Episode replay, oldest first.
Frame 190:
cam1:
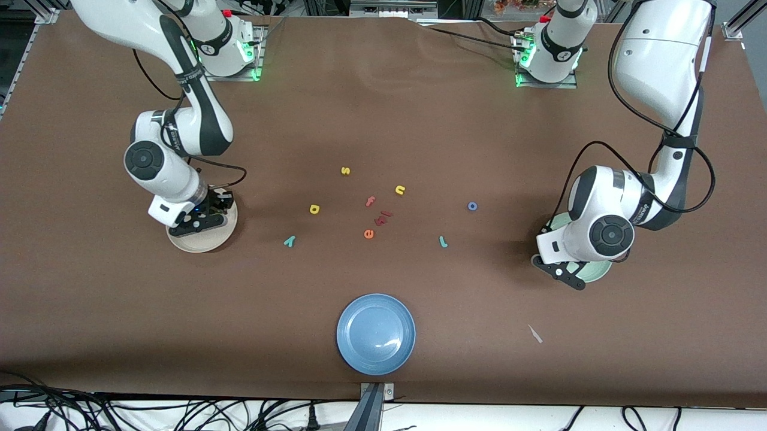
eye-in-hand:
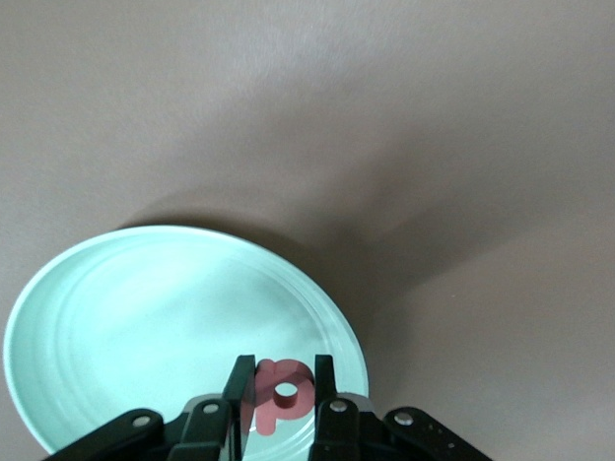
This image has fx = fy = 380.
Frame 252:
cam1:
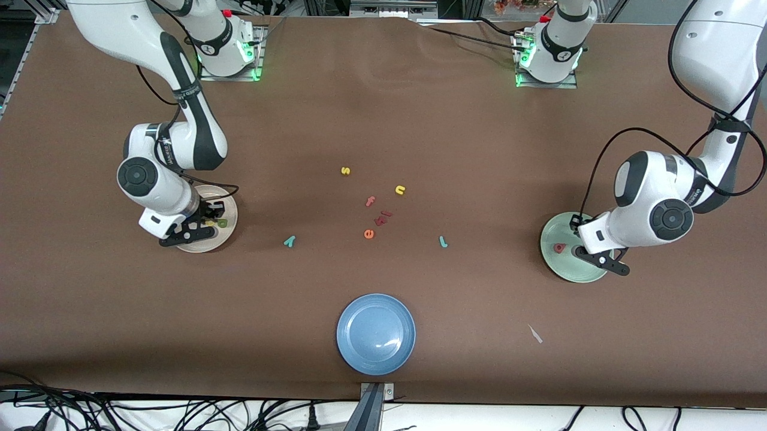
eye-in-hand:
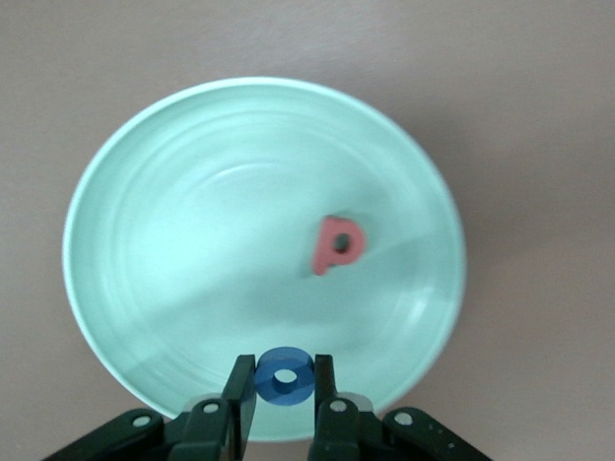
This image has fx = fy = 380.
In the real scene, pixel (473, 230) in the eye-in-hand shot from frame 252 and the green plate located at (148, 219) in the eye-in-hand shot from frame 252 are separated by 17.4 cm, point to point.
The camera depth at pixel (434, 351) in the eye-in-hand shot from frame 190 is 22.3 cm.
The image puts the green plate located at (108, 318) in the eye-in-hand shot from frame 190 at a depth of 21.5 cm.
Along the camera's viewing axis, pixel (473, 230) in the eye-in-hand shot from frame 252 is 21.0 cm out.
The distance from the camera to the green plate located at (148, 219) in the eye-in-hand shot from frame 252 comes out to 19.6 cm.
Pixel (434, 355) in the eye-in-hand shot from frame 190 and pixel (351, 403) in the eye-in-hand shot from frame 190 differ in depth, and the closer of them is pixel (351, 403) in the eye-in-hand shot from frame 190.
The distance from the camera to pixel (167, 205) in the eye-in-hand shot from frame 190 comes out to 19.8 cm.
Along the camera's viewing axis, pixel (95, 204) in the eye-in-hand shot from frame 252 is 18.1 cm out.
